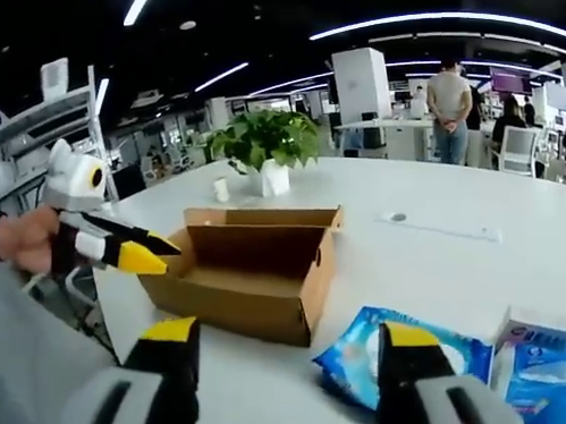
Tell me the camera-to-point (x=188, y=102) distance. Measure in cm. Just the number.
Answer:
513
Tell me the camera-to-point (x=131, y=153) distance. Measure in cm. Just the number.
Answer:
481
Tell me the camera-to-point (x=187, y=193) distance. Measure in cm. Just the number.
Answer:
112
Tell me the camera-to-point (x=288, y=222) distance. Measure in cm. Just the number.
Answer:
54
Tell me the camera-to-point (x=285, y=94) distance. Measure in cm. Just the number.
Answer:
526
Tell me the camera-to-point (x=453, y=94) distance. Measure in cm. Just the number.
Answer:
167
